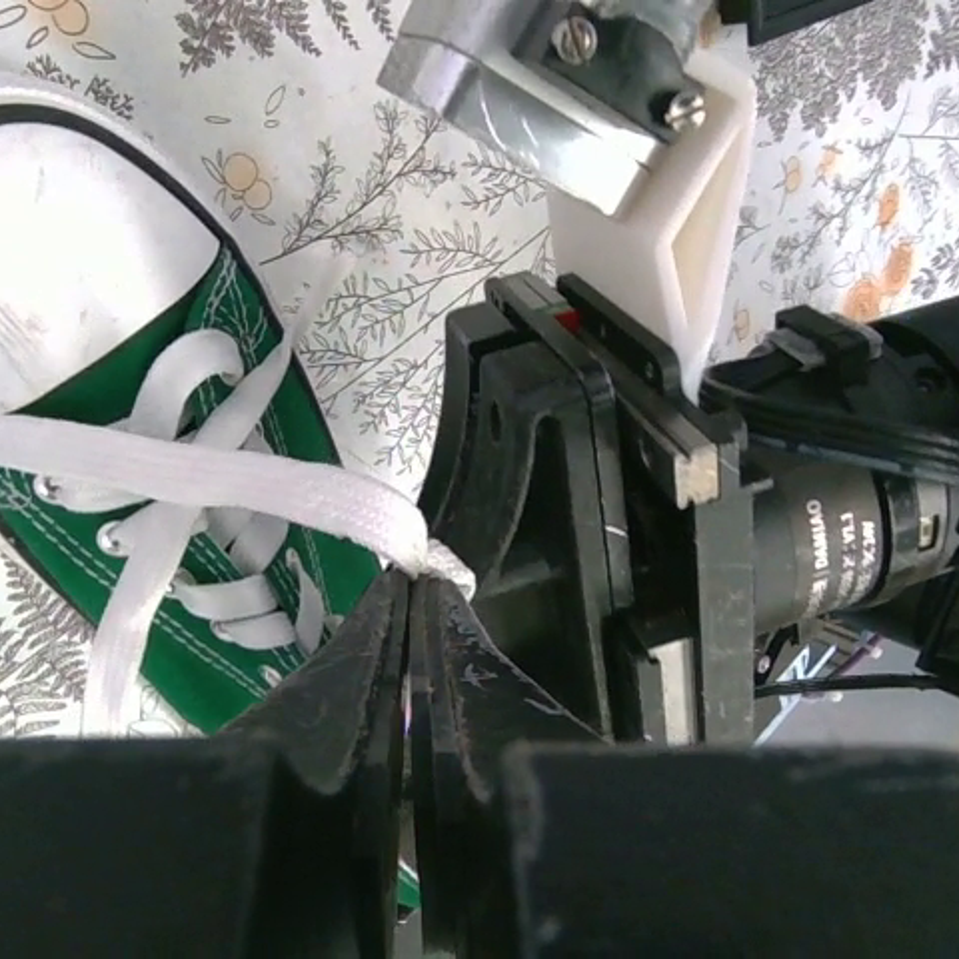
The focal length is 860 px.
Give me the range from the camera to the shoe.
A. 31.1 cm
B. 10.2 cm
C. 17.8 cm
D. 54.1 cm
C.
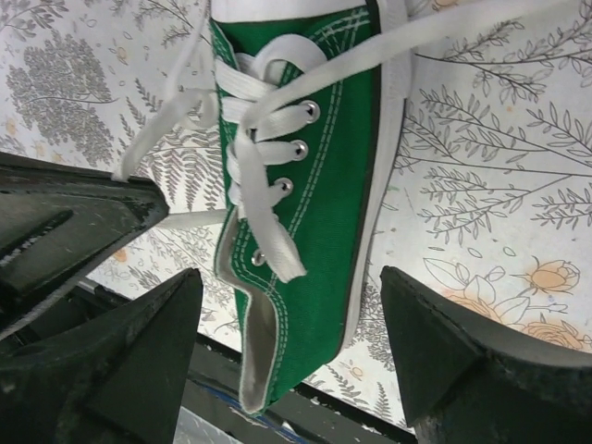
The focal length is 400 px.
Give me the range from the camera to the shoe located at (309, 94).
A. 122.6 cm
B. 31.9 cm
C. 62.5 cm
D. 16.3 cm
D.
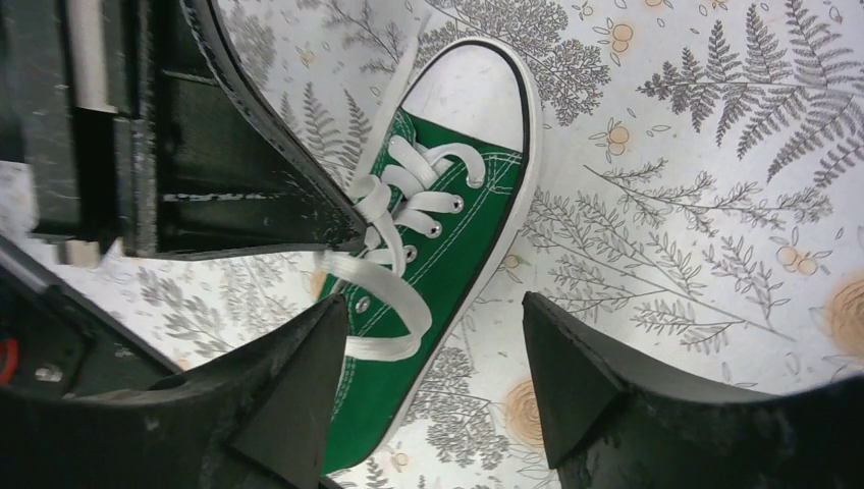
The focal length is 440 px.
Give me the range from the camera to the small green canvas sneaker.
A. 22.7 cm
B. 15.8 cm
A.
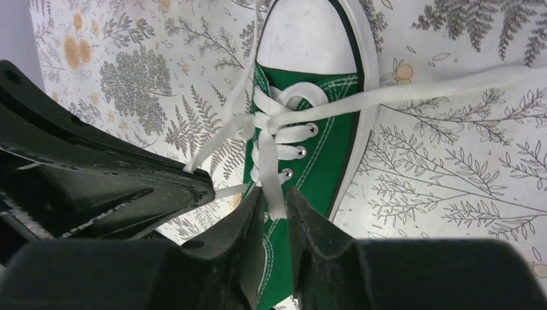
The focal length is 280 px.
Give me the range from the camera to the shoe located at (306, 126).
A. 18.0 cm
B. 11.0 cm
A.
